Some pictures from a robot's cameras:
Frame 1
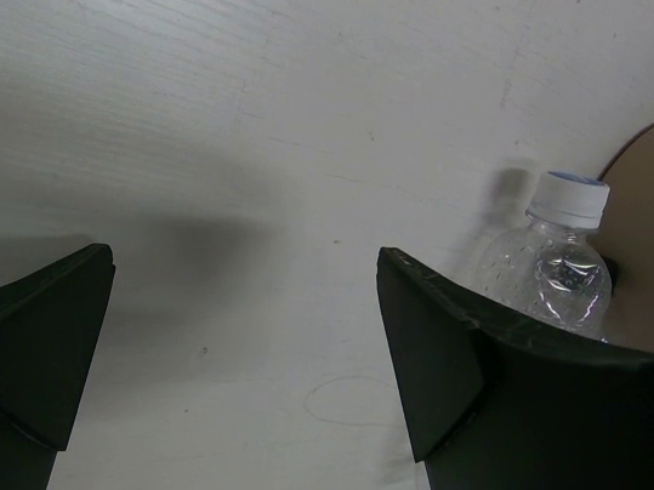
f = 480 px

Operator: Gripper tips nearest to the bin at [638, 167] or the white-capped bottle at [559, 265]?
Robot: It's the white-capped bottle.
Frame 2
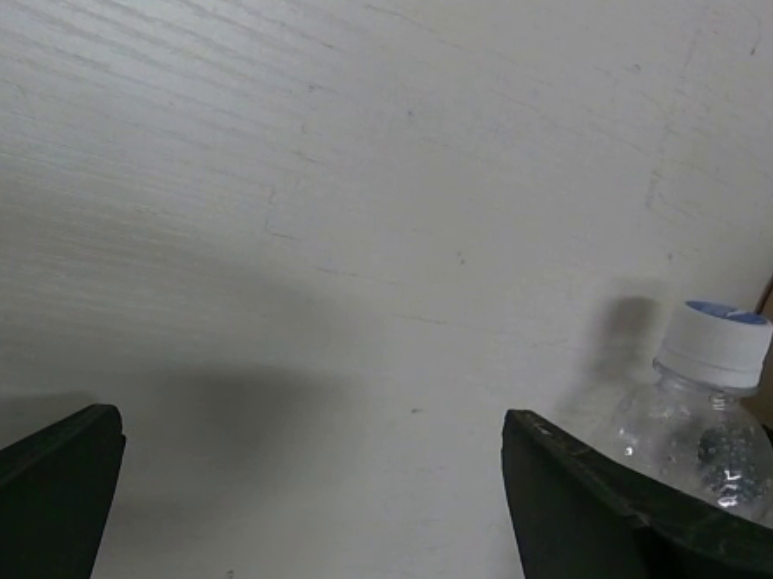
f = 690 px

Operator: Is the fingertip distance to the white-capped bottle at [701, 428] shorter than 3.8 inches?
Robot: no
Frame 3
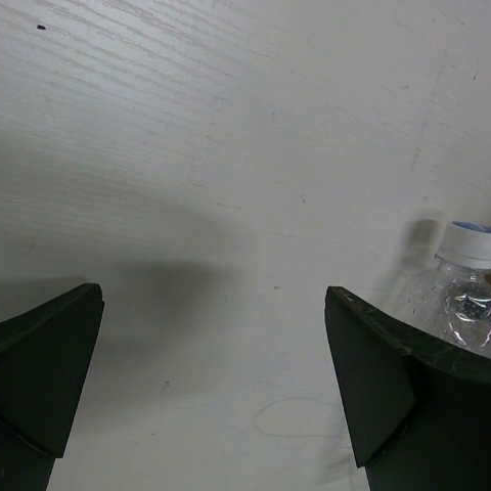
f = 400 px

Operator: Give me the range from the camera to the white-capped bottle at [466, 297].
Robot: Looks like 9.2 inches.
